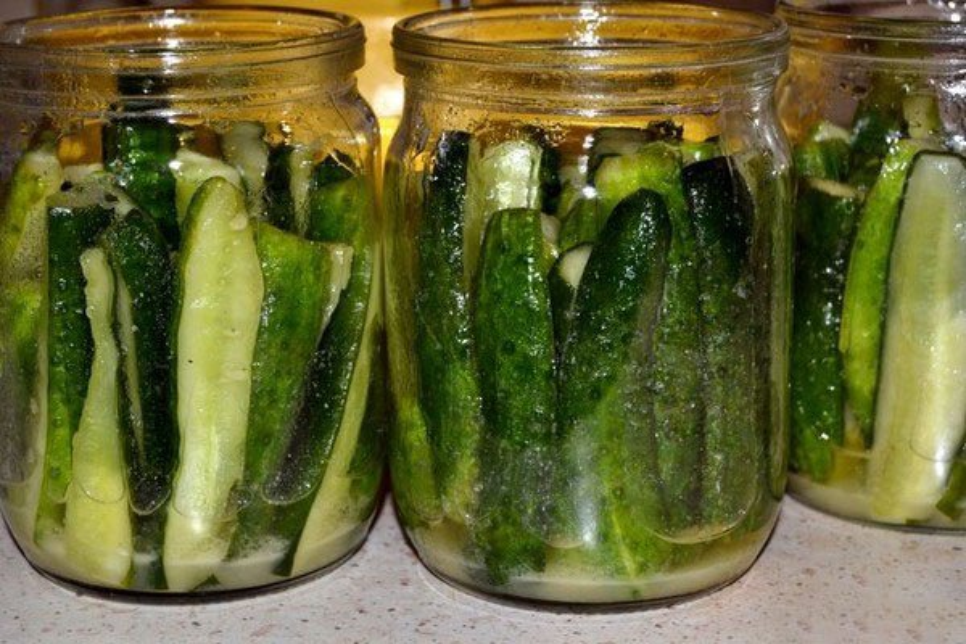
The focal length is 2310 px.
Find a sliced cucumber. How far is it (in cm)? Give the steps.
Position in the image: (213, 380)
Endpoints: (194, 586), (226, 181)
Apparent size = sqrt((226 - 194)**2 + (586 - 181)**2) = 406 px
Physical size ~ 9.6 cm
Distance = focal length * physical size / apparent size = 2310 * 9.6 / 406 = 54.6 cm
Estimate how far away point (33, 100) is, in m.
0.56
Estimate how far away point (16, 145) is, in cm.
56.9
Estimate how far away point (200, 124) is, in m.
0.56
